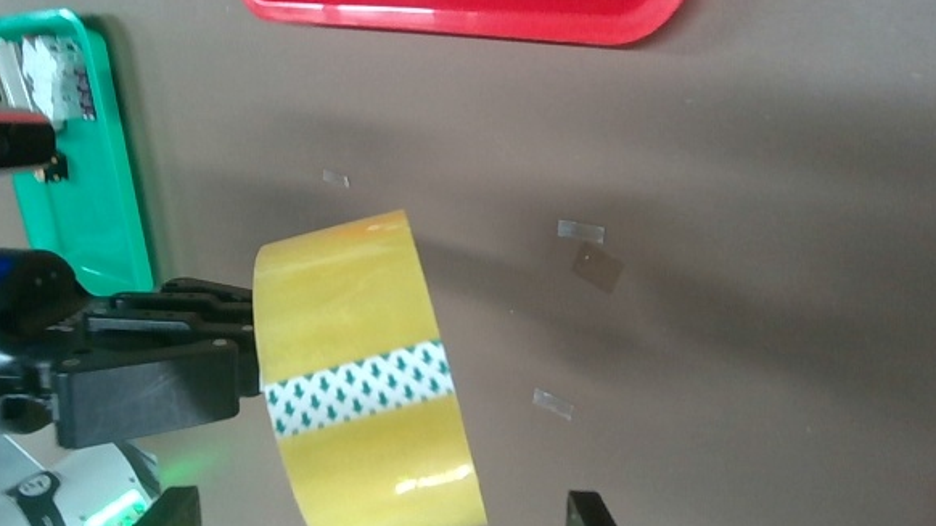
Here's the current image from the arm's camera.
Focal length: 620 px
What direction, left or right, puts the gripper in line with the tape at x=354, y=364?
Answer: left
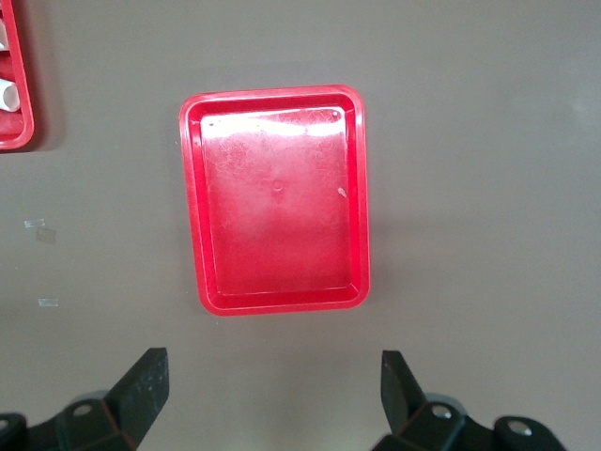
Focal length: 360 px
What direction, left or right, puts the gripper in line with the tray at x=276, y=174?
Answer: left
